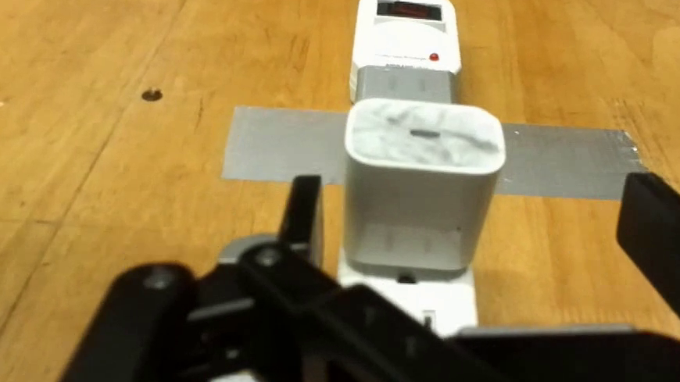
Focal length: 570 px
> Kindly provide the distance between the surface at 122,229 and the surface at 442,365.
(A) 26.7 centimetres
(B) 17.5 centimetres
(B) 17.5 centimetres
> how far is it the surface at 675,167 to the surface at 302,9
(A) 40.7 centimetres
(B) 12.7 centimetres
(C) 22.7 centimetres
(C) 22.7 centimetres
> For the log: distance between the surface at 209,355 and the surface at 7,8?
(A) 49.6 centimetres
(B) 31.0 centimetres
(B) 31.0 centimetres
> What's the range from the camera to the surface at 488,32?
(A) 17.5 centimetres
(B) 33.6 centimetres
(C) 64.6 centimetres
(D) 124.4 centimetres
(B) 33.6 centimetres
